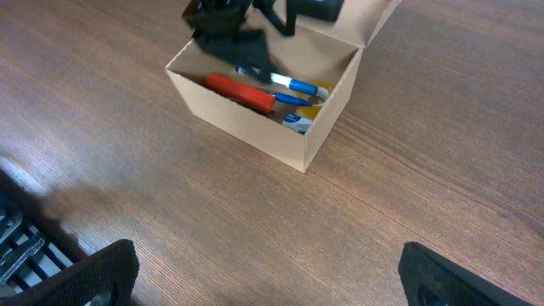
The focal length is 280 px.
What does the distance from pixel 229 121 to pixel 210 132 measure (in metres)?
0.059

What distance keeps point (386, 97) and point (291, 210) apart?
215 mm

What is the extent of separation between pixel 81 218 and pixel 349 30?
0.421 metres

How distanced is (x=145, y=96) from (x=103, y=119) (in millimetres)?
74

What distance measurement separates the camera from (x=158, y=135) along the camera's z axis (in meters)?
0.407

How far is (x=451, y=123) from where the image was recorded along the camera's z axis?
370mm

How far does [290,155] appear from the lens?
1.106ft

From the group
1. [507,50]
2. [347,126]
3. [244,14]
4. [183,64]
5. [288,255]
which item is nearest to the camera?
[244,14]

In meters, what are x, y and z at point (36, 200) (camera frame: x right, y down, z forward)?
(-0.328, 0.068, 0.383)

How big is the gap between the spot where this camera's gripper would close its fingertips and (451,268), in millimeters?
53

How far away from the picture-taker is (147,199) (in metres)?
0.368

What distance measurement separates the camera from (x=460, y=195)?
330 mm

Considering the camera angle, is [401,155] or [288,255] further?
[401,155]

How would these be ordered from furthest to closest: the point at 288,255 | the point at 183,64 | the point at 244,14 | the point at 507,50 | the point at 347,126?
1. the point at 507,50
2. the point at 347,126
3. the point at 183,64
4. the point at 288,255
5. the point at 244,14

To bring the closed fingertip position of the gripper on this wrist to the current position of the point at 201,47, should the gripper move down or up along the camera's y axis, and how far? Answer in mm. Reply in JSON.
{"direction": "up", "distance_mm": 132}

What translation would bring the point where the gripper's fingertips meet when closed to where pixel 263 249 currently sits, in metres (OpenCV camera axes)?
(-0.007, 0.081, 0.233)

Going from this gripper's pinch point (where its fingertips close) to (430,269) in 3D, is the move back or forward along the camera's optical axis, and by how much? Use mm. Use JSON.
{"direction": "back", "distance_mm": 17}

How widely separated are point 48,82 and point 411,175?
1.960 feet

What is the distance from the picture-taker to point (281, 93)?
0.386m

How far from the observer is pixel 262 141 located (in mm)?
348

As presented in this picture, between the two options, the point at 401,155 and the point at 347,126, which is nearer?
the point at 401,155

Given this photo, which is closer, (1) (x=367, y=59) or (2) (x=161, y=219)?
(2) (x=161, y=219)

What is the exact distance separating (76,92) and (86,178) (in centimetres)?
16.8

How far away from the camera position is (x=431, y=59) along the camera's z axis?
41.8 centimetres

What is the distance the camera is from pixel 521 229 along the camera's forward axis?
309 millimetres

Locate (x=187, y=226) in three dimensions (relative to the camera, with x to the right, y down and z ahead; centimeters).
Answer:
(-10.4, 9.4, 34.8)

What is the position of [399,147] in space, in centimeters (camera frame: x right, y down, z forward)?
(17.1, -0.6, 36.4)
